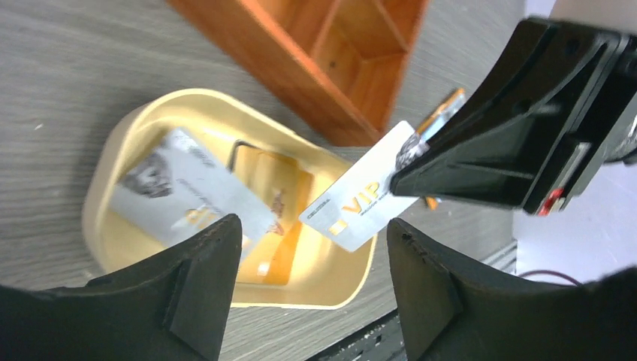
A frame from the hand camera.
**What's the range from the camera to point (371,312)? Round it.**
34 centimeters.

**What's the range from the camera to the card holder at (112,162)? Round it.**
13 centimeters.

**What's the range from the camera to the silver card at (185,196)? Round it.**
18 centimeters.

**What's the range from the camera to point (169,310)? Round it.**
8 centimeters.

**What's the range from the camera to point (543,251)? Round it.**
72 centimeters.

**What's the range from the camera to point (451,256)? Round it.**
9 centimeters.

